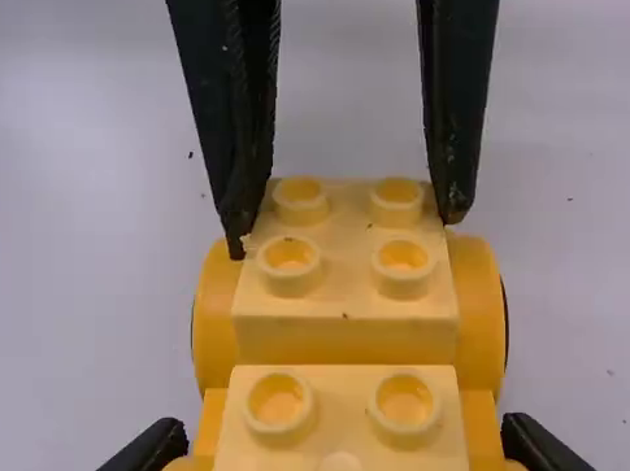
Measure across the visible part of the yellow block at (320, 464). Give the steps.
Real size: about 3.2 cm
Edges: (214, 464), (468, 464)
Size in pixels = 468 - 214 = 254 px
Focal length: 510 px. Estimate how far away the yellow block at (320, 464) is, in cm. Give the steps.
Distance = focal length * real size / size in pixels = 510 * 3.2 / 254 = 6.4 cm
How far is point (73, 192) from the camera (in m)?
0.168
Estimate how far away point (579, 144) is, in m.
0.176
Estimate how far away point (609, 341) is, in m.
0.122
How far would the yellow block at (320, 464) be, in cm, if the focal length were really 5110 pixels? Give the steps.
Distance = focal length * real size / size in pixels = 5110 * 3.2 / 254 = 64.4 cm
